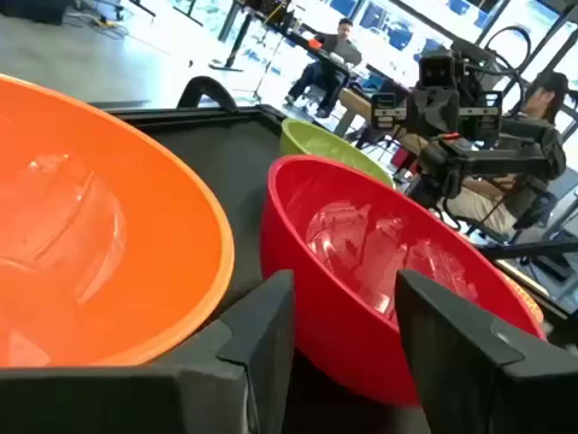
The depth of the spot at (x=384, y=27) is 414 centimeters.
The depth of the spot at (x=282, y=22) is 436 centimeters.
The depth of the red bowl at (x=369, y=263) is 41 centimeters.
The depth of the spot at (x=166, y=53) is 459 centimeters.
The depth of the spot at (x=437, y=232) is 43 centimeters.
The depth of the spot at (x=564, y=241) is 68 centimeters.
